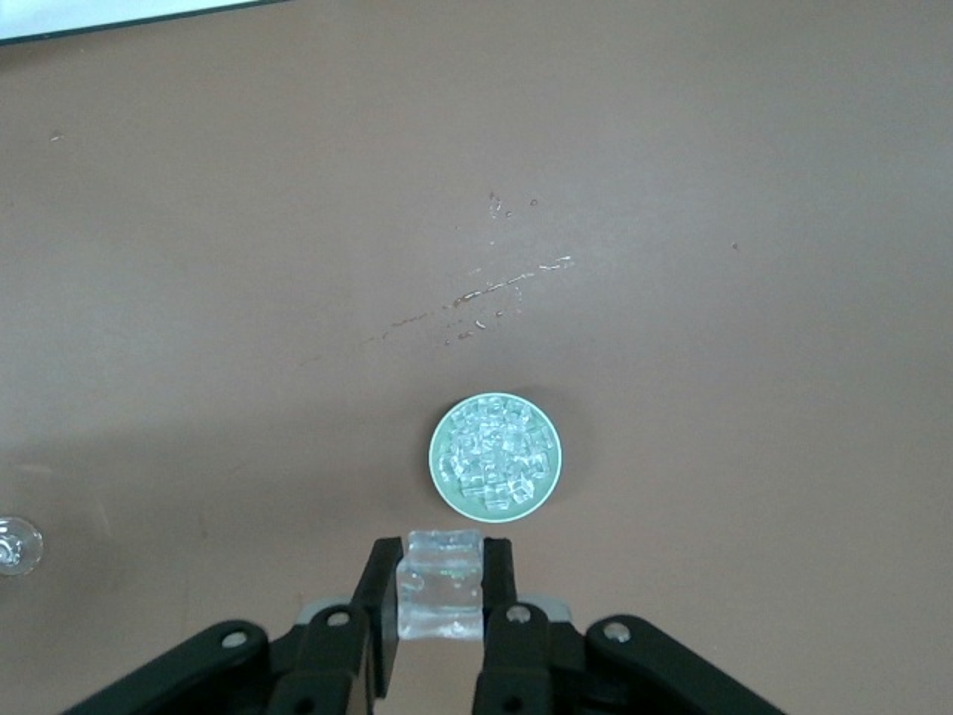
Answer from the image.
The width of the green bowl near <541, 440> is 5 in.
